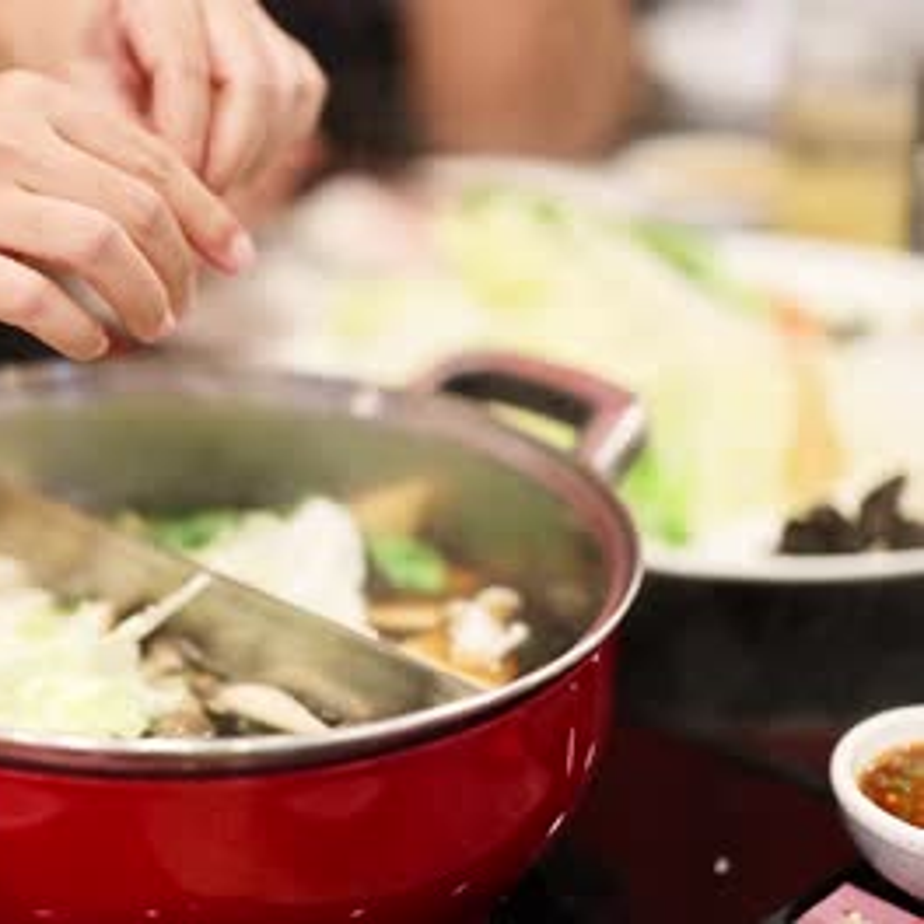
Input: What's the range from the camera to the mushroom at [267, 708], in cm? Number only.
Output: 84.5
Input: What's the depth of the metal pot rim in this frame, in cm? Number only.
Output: 95.2
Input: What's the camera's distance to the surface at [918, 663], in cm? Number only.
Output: 98.2
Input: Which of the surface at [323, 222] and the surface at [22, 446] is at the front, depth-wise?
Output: surface at [22, 446]
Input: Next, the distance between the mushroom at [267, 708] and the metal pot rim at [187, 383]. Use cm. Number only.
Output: 14.2
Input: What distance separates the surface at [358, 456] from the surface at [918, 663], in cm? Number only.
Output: 19.6
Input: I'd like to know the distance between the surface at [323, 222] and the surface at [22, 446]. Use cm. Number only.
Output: 40.4
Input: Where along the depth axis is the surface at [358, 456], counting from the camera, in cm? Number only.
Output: 94.8
